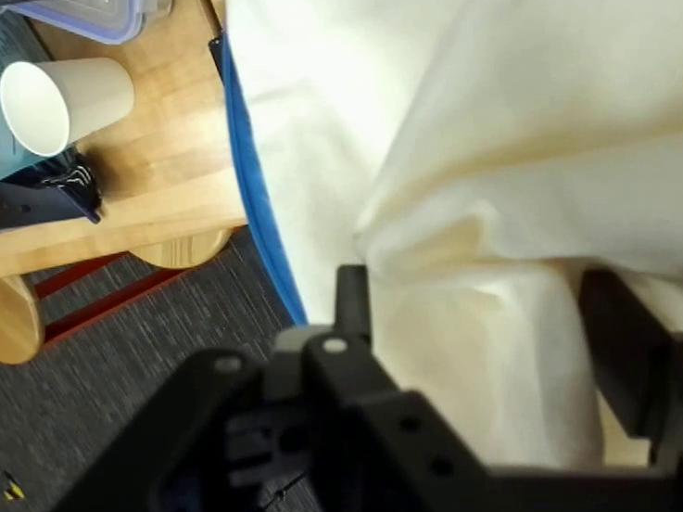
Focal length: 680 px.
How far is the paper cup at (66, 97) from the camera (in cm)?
58.3
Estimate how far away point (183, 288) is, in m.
2.480
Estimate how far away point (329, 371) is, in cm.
11.3
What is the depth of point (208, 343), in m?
2.521
